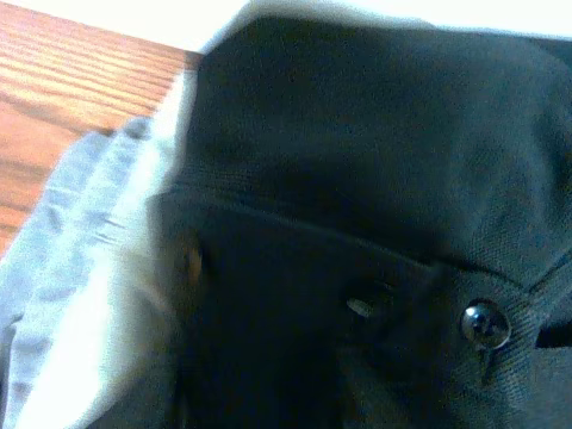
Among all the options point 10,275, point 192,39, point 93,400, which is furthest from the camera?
point 192,39

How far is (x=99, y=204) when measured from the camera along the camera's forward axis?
0.655 ft

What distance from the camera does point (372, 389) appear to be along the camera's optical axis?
71 mm

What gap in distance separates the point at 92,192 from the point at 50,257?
1.58 inches

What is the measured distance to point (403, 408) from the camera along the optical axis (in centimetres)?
6.3

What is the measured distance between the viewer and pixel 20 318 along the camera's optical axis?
0.604 ft

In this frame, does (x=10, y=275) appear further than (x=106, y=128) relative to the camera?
No

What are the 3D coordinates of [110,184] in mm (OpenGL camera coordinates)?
(-96, 16, -204)

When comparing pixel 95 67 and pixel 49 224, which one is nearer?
pixel 49 224

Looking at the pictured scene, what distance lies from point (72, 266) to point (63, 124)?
11.4 centimetres

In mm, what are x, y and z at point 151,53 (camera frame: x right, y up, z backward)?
(-98, 118, -276)

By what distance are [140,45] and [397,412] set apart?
293mm

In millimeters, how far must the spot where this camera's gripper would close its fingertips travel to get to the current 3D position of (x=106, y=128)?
215

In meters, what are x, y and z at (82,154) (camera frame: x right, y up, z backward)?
(-0.118, 0.035, -0.218)

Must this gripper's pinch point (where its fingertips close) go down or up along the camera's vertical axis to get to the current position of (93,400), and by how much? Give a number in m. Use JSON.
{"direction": "down", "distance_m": 0.037}

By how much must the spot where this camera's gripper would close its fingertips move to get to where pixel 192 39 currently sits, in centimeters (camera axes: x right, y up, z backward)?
(-6.3, 16.4, -18.8)

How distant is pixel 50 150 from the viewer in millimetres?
242

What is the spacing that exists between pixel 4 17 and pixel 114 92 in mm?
109

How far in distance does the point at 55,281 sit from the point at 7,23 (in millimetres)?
214

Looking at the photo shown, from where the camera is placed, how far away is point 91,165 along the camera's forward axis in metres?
0.21

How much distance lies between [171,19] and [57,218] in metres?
0.18

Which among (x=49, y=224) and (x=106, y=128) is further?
(x=106, y=128)

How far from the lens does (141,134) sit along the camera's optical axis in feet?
0.70

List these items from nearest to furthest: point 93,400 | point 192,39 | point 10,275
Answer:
point 93,400
point 10,275
point 192,39

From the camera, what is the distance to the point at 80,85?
10.28 inches

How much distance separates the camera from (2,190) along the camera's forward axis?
0.755 feet
